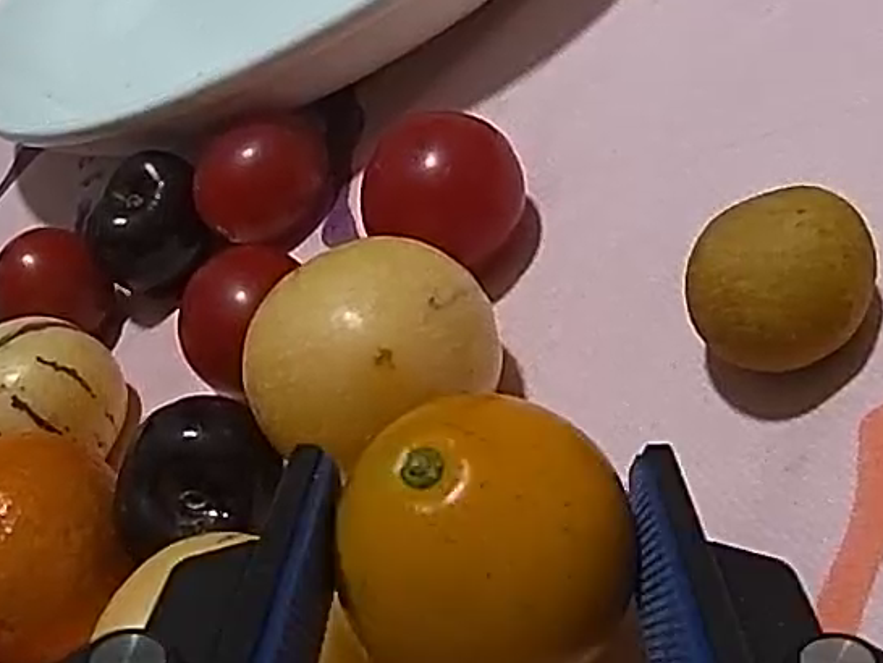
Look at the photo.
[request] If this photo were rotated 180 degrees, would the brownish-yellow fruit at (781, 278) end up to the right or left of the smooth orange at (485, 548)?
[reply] Left.
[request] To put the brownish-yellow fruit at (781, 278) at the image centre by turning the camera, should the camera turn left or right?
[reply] Right.
